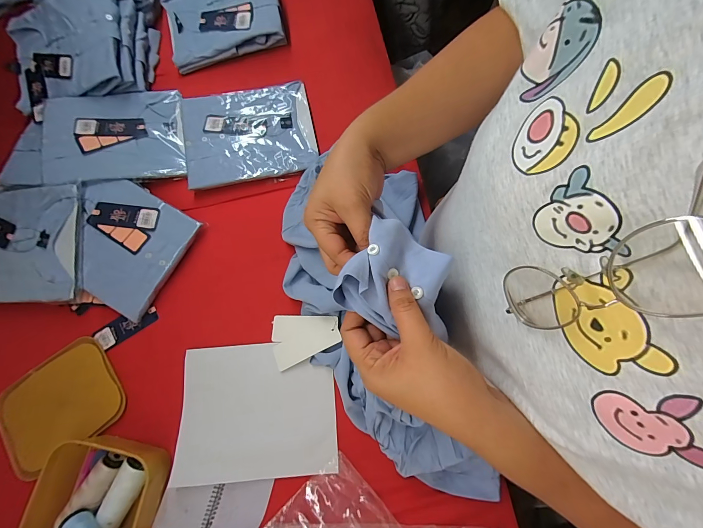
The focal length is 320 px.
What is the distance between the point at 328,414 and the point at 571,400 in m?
0.388

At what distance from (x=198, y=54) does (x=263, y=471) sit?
0.827 m

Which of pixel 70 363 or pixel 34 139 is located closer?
pixel 70 363

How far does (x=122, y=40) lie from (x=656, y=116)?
0.872m

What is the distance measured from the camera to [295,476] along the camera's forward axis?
1.601 ft

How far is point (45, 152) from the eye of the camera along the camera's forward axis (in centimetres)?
60.1

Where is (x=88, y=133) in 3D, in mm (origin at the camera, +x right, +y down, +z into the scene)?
(-517, -256, 620)

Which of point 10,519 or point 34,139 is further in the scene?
point 34,139

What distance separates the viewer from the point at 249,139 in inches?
24.84

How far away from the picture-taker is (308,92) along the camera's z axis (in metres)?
0.720

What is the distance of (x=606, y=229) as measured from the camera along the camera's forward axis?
178mm

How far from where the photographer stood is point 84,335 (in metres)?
0.587

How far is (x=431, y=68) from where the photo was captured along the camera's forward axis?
32.0 centimetres

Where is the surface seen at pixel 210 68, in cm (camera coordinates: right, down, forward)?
(-31.7, -43.9, 70.8)

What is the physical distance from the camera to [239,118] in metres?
0.645

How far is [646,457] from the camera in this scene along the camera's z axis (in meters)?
0.176

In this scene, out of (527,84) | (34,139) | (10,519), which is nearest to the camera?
(527,84)

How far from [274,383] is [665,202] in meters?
0.530

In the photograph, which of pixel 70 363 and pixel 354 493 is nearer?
pixel 354 493

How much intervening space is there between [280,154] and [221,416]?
48.6 cm

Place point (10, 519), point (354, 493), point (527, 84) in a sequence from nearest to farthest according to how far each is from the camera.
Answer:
point (527, 84) < point (354, 493) < point (10, 519)

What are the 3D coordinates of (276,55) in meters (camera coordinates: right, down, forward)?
(-0.170, -0.473, 0.713)

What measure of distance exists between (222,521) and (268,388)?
7.63 inches
